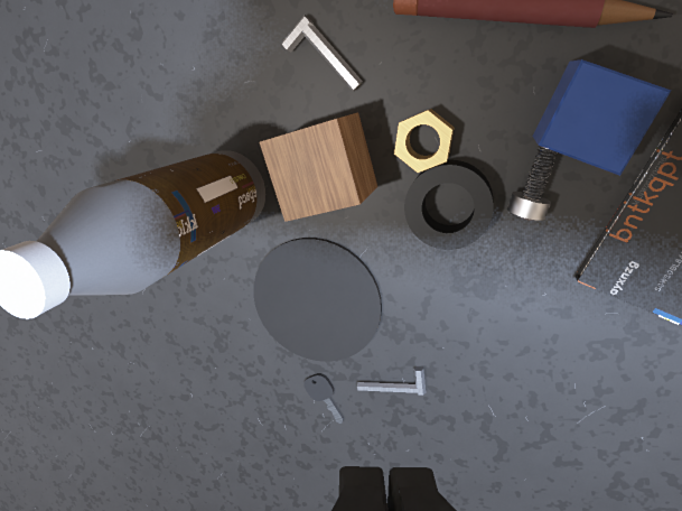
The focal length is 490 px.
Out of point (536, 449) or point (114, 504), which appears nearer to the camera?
point (536, 449)

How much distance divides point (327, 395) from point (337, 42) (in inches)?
10.35

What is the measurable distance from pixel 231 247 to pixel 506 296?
8.12 inches

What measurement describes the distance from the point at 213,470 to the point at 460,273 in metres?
0.316

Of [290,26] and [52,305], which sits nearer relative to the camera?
[52,305]

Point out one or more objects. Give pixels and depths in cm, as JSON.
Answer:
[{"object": "cube", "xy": [320, 167], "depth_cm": 28.6}, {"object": "nut", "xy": [418, 158], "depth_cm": 30.4}, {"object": "marker", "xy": [517, 5], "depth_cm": 26.2}, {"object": "bolt", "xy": [534, 191], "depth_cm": 29.1}, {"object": "bottle", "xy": [129, 233], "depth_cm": 22.9}, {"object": "hex key", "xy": [323, 49], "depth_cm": 30.5}]

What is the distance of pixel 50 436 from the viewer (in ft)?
1.721

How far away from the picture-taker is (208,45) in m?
0.332

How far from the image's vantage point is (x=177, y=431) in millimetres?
467

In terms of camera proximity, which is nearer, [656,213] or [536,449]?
[656,213]

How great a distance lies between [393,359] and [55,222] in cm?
24.7

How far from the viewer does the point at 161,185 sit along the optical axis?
0.855 feet

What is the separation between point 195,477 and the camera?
18.98 inches

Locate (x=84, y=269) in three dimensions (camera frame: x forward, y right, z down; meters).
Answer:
(0.214, -0.113, 0.006)

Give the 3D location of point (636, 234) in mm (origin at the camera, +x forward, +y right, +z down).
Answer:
(289, 173, -12)

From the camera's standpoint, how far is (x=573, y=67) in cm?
25.3

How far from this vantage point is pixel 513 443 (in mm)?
369

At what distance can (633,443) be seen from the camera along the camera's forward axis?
0.343 m
